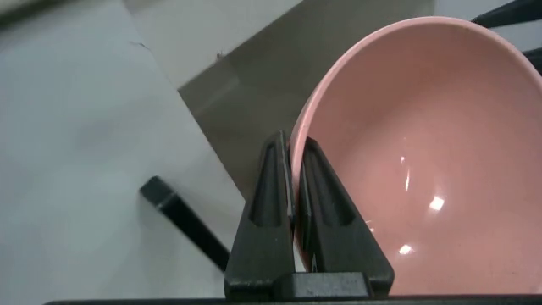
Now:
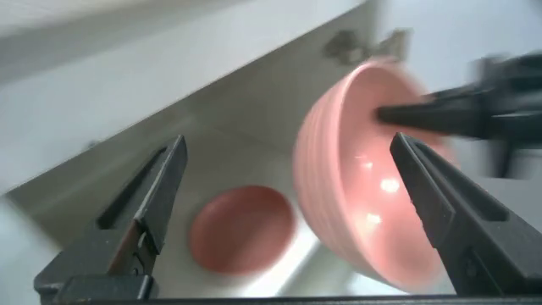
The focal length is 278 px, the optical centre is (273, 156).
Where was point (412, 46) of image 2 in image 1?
out of view
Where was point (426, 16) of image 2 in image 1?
out of view
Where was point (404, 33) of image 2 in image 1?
out of view
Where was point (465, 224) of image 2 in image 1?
on the gripper
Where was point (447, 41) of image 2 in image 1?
out of view
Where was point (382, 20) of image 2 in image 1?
out of view
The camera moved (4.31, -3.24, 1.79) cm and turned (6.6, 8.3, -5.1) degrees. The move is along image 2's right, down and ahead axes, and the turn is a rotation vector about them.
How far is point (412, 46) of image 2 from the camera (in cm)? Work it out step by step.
Match in image 1: out of view, so can't triangulate
Depth by eye: about 32.9 cm
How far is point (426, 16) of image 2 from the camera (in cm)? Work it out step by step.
Match in image 1: out of view, so can't triangulate
Depth by eye: about 30.7 cm
